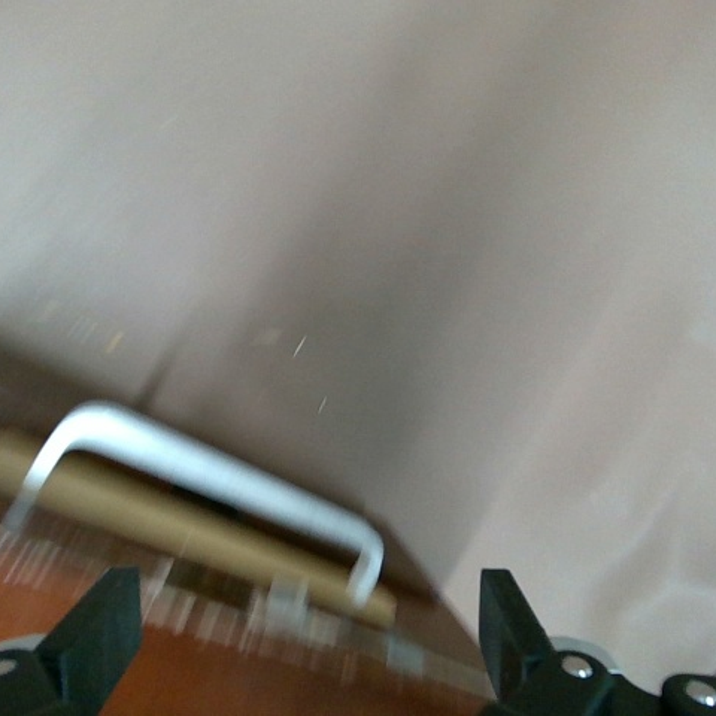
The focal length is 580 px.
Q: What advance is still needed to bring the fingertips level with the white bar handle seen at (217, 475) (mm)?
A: 108 millimetres
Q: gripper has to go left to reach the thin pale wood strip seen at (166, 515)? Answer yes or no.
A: Yes
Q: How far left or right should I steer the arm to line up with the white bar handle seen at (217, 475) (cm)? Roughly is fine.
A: Left by 5 centimetres
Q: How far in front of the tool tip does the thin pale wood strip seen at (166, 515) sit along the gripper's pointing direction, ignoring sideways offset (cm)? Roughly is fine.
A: 8 centimetres
